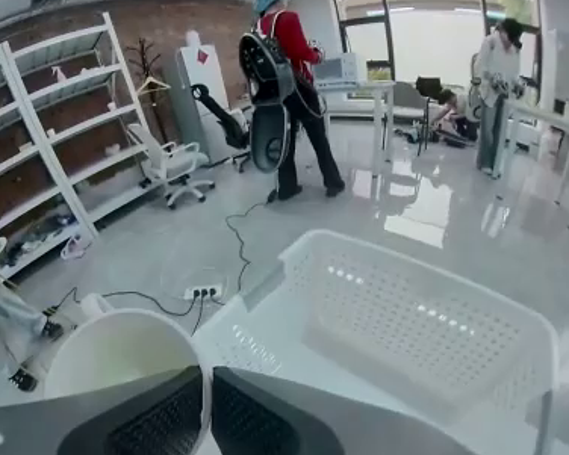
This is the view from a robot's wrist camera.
The distance from the camera to the spot at x=83, y=232 is 1.66 meters.
The distance from the camera to the spot at x=304, y=165 is 2.54 meters.
The distance from the camera to the spot at x=44, y=229 is 1.54 meters.
The distance from the camera to the spot at x=332, y=167 is 1.78 meters.
The distance from the camera to the spot at x=108, y=204 is 1.94 meters.
The distance from the camera to the spot at x=126, y=298 is 1.08 meters.
The spot at x=44, y=229 and the spot at x=126, y=298 are 1.65 meters apart.
